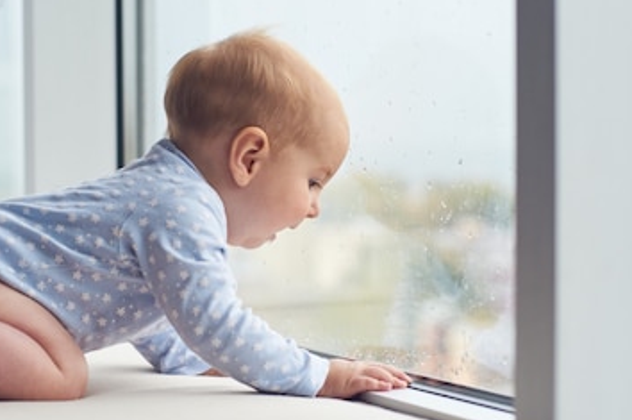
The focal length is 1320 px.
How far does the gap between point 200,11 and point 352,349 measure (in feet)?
2.04

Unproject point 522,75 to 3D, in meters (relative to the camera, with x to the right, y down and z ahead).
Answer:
(0.15, -0.10, 0.97)

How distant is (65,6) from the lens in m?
1.98

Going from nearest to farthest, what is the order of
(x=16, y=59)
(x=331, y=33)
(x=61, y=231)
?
(x=61, y=231) → (x=331, y=33) → (x=16, y=59)

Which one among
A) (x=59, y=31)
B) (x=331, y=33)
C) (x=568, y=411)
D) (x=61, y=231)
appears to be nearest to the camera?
(x=568, y=411)

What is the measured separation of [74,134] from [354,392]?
88 cm

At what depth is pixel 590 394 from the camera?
96 cm

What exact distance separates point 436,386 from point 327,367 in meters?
0.15

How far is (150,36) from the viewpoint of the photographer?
6.70ft

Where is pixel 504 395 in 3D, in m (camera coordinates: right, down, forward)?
(0.18, 0.17, 1.26)

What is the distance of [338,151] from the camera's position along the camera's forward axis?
1342 mm

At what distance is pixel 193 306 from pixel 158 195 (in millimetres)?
121

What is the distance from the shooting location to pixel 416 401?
4.00 ft

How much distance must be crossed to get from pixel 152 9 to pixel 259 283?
49 centimetres

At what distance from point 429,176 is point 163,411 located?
43cm

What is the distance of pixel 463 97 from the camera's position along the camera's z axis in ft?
4.42

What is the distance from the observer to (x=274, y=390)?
122 cm

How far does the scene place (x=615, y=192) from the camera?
38.0 inches

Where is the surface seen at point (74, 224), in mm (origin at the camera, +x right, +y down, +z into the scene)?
(-231, 14, 1252)

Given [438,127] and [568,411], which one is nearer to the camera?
[568,411]

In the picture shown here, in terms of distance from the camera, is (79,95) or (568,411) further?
(79,95)

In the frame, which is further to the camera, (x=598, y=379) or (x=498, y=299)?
(x=498, y=299)

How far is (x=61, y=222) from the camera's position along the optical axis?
1.26 meters
